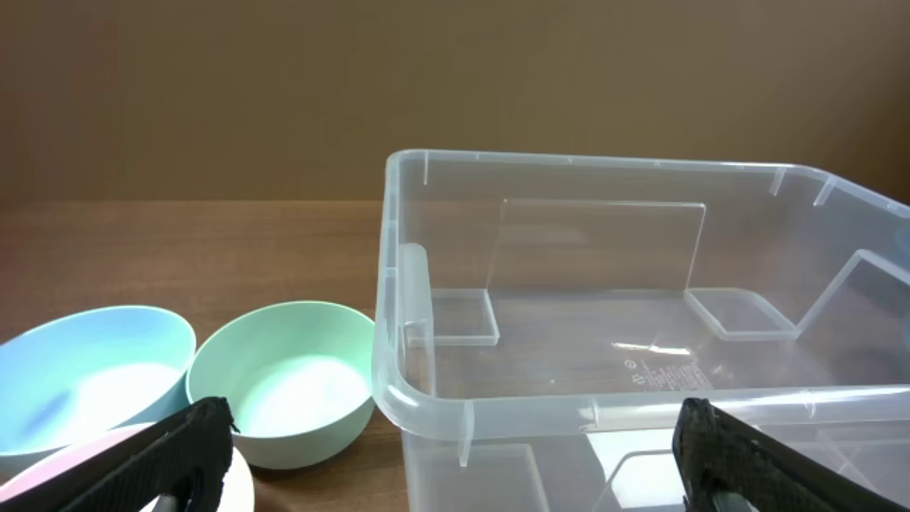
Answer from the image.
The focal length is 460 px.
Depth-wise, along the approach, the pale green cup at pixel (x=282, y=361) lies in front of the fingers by 19.8 cm.
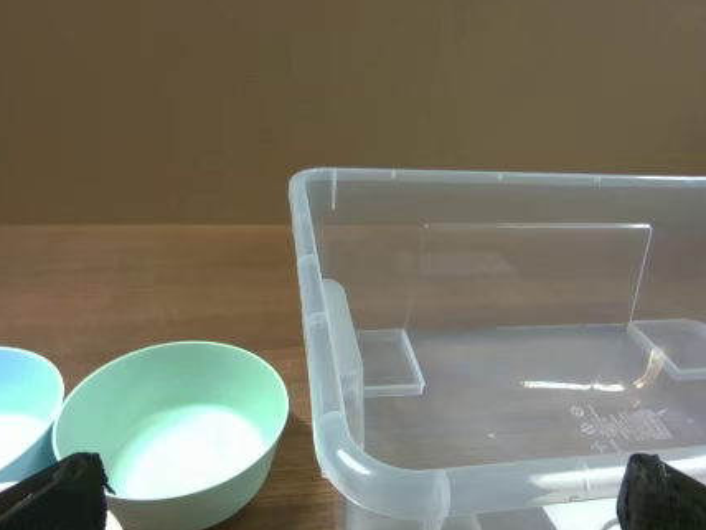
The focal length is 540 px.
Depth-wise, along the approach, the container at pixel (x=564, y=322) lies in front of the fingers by 31.4 cm.
